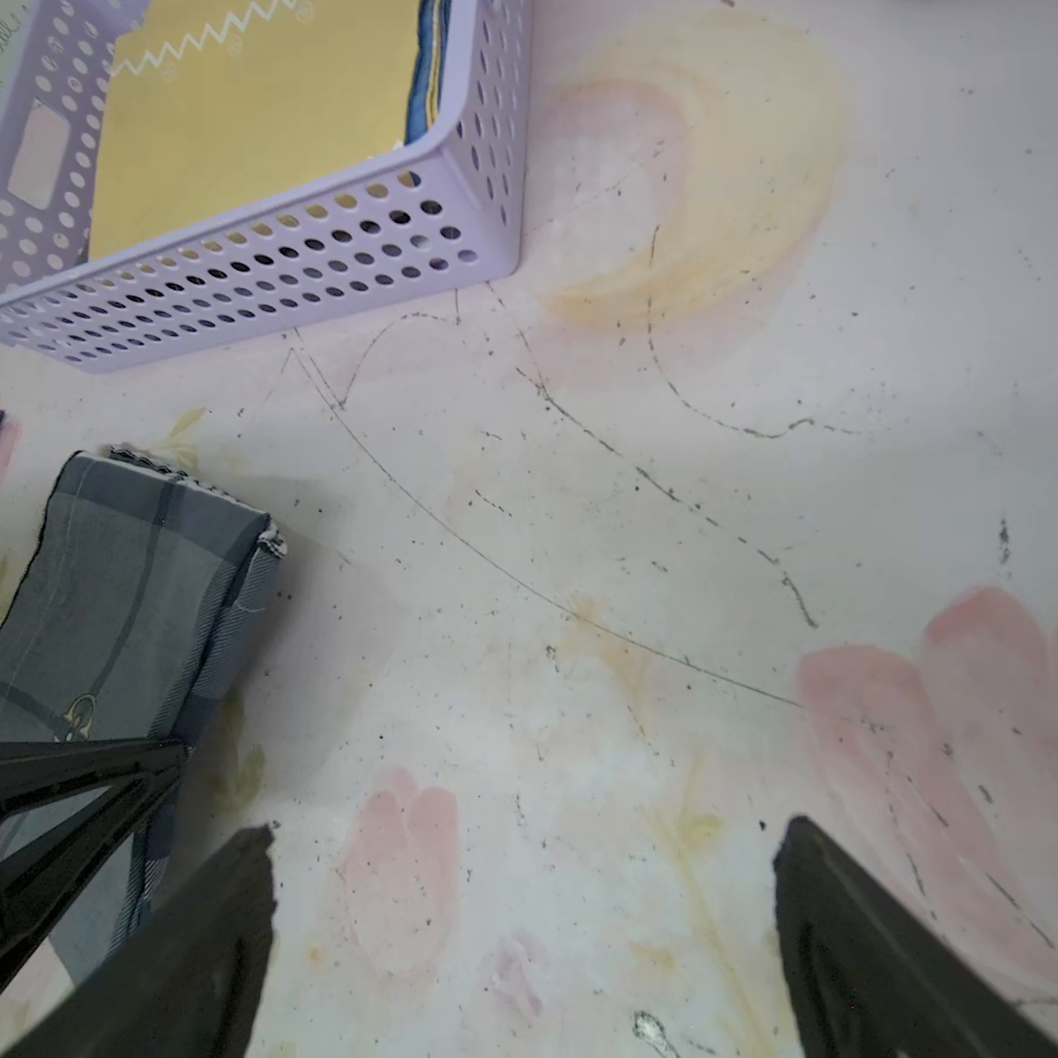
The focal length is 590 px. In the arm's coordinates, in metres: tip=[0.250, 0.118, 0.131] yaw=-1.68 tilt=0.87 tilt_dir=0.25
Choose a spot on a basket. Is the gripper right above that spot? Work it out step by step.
Basket: at (405, 226)
Where the gripper would land: (658, 799)
Error right in the picture ≈ -0.077 m
Error up in the picture ≈ 0.202 m
Picture right, in the arm's axes = (cos(yaw), sin(yaw)) = (cos(-1.68), sin(-1.68)) = (-0.109, -0.994)
Picture up, in the arm's axes = (-sin(yaw), cos(yaw)) = (0.994, -0.109)
Move = error right × picture right + error up × picture up = -0.077 × (-0.109, -0.994) + 0.202 × (0.994, -0.109) = (0.209, 0.055) m
Target = tip + move = (0.250, 0.118) + (0.209, 0.055) = (0.459, 0.173) m
Length of the move = √(0.209² + 0.055²) = 0.216 m
Lined up (within 0.02 m)? 0.216 ≥ 0.02, so no
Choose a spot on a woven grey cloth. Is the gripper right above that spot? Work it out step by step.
Woven grey cloth: at (116, 648)
Where the gripper would land: (658, 799)
Error right in the picture ≈ -0.232 m
Error up in the picture ≈ 0.053 m
Picture right, in the arm's axes = (cos(yaw), sin(yaw)) = (cos(-1.68), sin(-1.68)) = (-0.109, -0.994)
Picture up, in the arm's axes = (-sin(yaw), cos(yaw)) = (0.994, -0.109)
Move = error right × picture right + error up × picture up = -0.232 × (-0.109, -0.994) + 0.053 × (0.994, -0.109) = (0.078, 0.225) m
Target = tip + move = (0.250, 0.118) + (0.078, 0.225) = (0.328, 0.343) m
Length of the move = √(0.078² + 0.225²) = 0.238 m
Lined up (within 0.02 m)? 0.238 ≥ 0.02, so no
